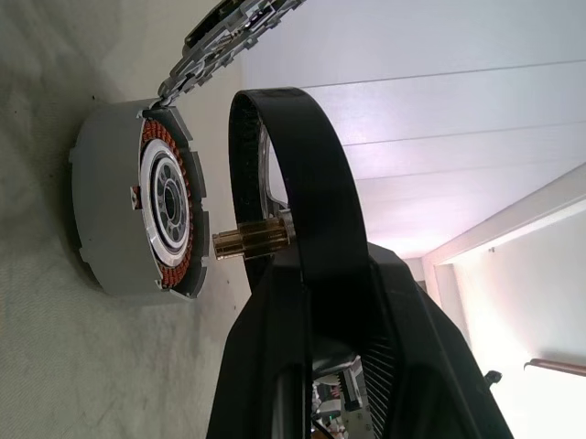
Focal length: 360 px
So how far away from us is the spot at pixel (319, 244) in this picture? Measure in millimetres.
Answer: ~71 millimetres.
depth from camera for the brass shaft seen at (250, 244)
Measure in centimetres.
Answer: ~11.9 centimetres.
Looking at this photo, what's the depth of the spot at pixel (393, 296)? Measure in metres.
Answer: ~0.065 metres.
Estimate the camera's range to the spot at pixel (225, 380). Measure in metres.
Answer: ~0.061 metres.
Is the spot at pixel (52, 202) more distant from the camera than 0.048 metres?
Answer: Yes.
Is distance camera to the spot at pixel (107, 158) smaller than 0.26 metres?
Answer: Yes.
